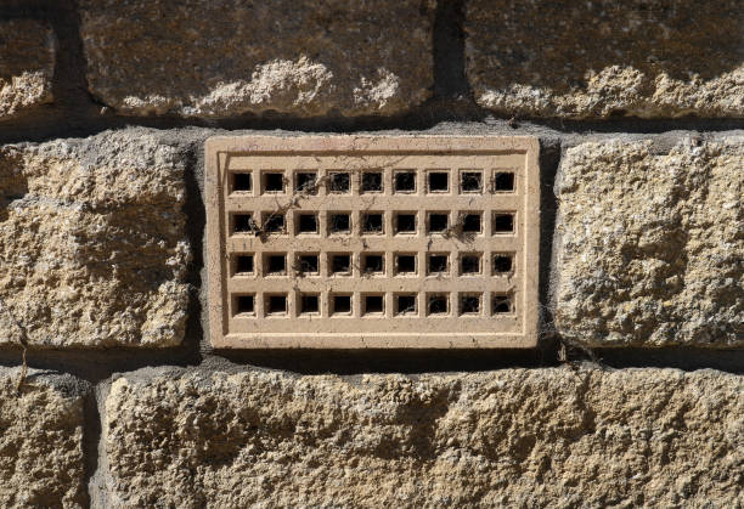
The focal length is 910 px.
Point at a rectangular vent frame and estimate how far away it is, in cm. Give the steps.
Position in the image: (372, 243)
Endpoints: (207, 241), (537, 243)
Span in the image = sqrt((537 - 207)^2 + (243 - 241)^2) = 330 px
True span: about 21.6 cm
Depth = focal length * true span / span in the image = 910 * 21.6 / 330 = 59.6 cm
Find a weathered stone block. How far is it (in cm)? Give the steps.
Position in the image: (653, 244)
Endpoints: (641, 344), (663, 154)
Span in the image = sqrt((663 - 641)^2 + (344 - 154)^2) = 191 px
True span: about 12.3 cm
Depth = focal length * true span / span in the image = 910 * 12.3 / 191 = 58.6 cm
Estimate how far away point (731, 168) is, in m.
0.585
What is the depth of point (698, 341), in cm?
59.7
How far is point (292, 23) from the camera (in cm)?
58.0
